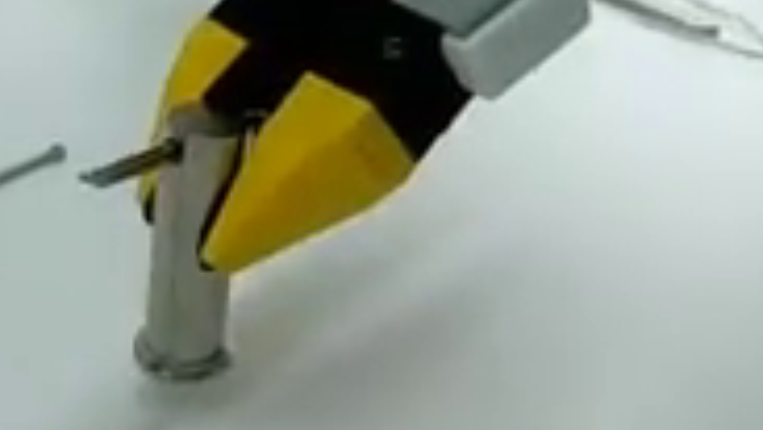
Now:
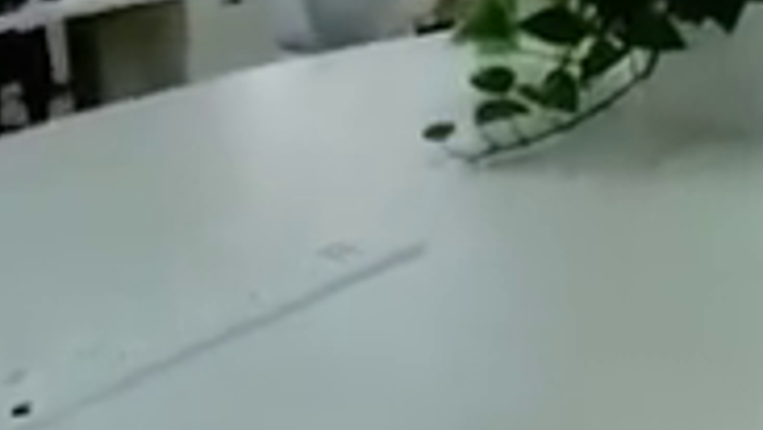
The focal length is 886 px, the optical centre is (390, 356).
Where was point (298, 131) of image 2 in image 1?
out of view
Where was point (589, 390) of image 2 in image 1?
[51, 82]
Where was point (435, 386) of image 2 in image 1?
out of view
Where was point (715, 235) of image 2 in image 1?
out of view
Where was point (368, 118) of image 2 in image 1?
out of view
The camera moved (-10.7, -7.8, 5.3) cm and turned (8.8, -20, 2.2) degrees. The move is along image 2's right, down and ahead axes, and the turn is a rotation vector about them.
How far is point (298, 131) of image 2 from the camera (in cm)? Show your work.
In image 1: out of view, so can't triangulate
Depth: about 80.7 cm
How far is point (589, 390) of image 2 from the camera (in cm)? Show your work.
In image 1: (51, 82)
Lens distortion: too large to triangulate
Depth: about 37.8 cm
